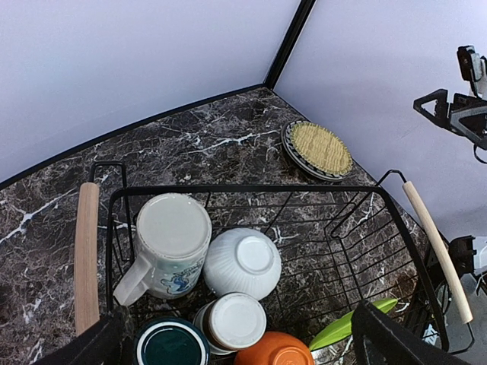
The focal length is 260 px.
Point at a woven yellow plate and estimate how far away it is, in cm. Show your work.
Location: (318, 146)
Endpoints: (294, 125), (349, 172)
Span in pixels = sqrt((349 - 294)^2 + (172 - 125)^2) = 72 px
Real span ≈ 18.0 cm
Depth = focal length * real span / span in pixels = 260 * 18.0 / 72 = 65.0 cm
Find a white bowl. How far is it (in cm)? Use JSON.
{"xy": [242, 262], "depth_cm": 32.5}
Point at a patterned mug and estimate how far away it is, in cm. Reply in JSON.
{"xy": [173, 235], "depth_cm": 23.9}
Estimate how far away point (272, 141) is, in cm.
64.1
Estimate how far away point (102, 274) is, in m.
0.34
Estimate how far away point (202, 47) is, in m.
0.54
